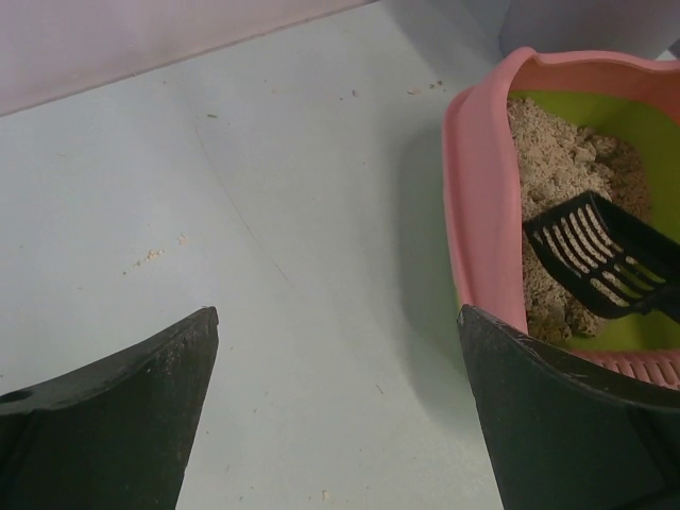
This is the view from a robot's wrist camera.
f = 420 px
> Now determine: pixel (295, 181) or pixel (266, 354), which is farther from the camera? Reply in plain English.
It's pixel (295, 181).
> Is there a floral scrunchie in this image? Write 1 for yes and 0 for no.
0
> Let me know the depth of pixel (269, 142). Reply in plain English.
48.9 cm, roughly.
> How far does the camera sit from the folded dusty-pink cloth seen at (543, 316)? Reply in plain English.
No folded dusty-pink cloth in view, so I can't say.
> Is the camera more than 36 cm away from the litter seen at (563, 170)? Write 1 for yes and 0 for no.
1
